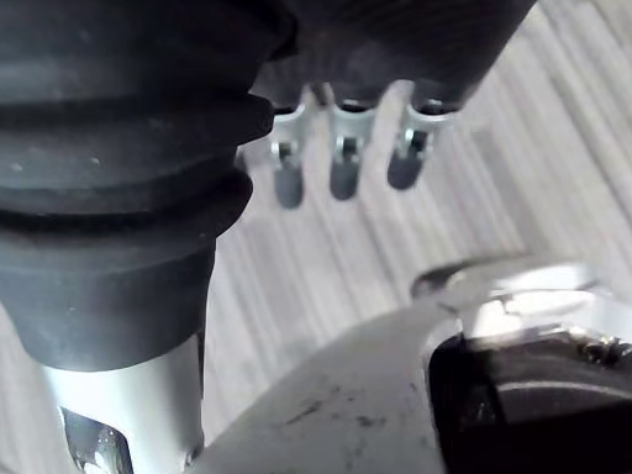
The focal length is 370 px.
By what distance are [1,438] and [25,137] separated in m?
1.059

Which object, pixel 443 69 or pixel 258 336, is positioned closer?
pixel 443 69

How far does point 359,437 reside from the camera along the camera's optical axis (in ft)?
0.213

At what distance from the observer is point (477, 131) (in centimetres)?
54.5

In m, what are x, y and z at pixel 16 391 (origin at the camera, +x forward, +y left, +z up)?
(0.781, 0.624, -0.324)

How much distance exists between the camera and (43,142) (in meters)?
0.037

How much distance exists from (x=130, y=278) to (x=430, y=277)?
1.874ft

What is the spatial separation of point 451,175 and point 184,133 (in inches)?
22.90

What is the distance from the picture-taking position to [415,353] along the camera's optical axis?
9.0cm

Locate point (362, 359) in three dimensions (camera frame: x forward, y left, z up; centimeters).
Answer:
(9.2, -1.2, -3.1)

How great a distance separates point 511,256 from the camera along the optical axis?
553 mm

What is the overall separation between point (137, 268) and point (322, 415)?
1.81 inches

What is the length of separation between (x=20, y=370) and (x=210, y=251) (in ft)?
3.222

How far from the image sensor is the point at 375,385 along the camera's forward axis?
3.12 inches

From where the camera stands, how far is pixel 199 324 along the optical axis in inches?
2.75

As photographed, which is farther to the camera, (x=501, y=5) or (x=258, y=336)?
(x=258, y=336)

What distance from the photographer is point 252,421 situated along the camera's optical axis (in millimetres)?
77

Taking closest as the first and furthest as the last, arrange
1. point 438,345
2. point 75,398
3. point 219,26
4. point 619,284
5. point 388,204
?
point 219,26, point 75,398, point 438,345, point 619,284, point 388,204

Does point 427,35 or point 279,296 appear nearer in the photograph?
point 427,35

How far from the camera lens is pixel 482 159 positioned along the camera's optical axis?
1.774 feet

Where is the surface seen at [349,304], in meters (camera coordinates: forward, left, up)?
(0.613, -0.056, -0.111)

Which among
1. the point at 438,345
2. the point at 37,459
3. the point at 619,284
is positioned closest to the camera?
the point at 438,345

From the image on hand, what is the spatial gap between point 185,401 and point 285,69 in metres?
0.066
